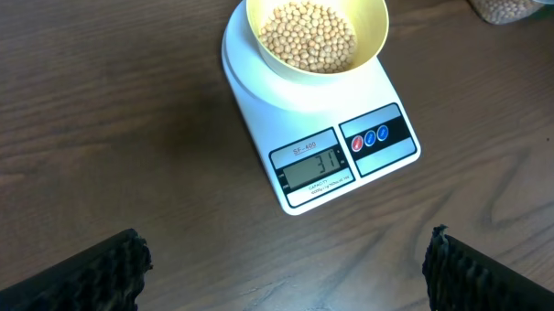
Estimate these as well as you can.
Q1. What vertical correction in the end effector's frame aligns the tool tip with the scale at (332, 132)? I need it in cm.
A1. 4.0cm down

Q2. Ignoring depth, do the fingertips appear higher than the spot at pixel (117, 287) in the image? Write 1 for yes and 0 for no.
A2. 1

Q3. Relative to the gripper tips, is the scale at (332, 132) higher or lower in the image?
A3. higher

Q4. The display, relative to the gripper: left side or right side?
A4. right

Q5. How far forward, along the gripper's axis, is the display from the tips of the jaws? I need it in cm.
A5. 17.0cm

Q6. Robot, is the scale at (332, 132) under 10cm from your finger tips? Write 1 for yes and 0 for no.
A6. 0

